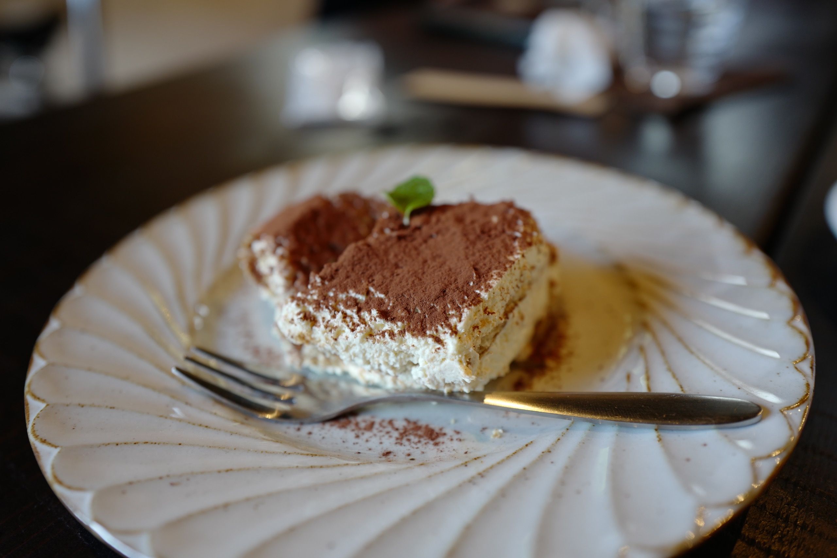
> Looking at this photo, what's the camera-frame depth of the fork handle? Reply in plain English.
About 19.0 centimeters.
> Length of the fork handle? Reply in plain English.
It's 7.4 centimeters long.
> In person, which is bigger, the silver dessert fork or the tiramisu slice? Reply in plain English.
The silver dessert fork, at its longest.
